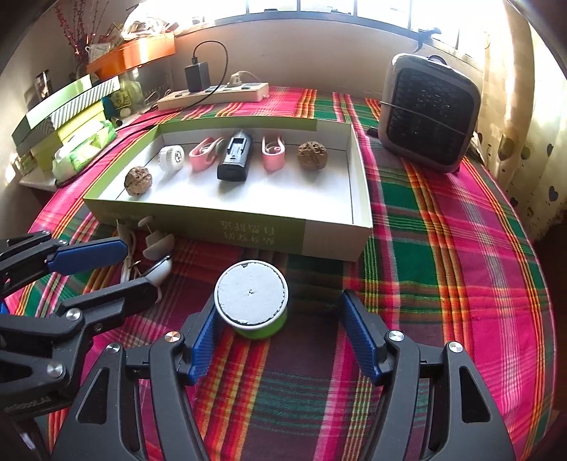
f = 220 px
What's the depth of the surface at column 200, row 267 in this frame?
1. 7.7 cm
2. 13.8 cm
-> 2.
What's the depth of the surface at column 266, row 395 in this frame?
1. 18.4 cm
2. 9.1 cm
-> 2.
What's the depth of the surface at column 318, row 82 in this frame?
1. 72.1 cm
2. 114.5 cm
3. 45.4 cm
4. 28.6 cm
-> 3.
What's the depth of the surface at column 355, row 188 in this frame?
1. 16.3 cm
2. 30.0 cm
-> 1.
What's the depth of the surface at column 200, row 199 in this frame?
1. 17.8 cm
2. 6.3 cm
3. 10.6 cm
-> 1.
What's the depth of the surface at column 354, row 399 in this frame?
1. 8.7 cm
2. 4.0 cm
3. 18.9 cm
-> 1.
